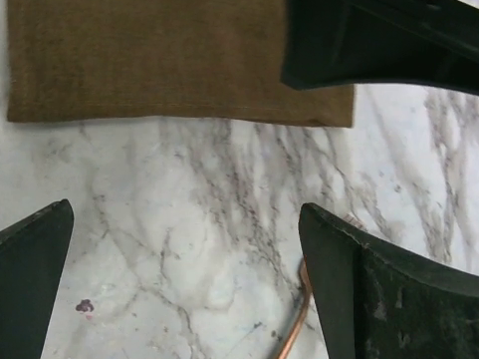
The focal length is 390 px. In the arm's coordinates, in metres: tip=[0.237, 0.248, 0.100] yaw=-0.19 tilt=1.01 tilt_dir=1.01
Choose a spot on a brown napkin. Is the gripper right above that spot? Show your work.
Brown napkin: pixel (149, 16)
Where the gripper would land: (115, 202)
Error right in the image ≈ 0.018 m
Error up in the image ≈ 0.108 m
Image right, in the arm's axes = (cos(yaw), sin(yaw)) = (cos(-0.19), sin(-0.19)) = (0.982, -0.189)
Image up, in the arm's axes = (-sin(yaw), cos(yaw)) = (0.189, 0.982)
Move = error right × image right + error up × image up = 0.018 × (0.982, -0.189) + 0.108 × (0.189, 0.982) = (0.038, 0.103) m
Goal = tip + move = (0.237, 0.248) + (0.038, 0.103) = (0.275, 0.351) m
Distance to move = √(0.038² + 0.103²) = 0.110 m
Lined up (within 0.02 m)? 0.110 ≥ 0.02, so no
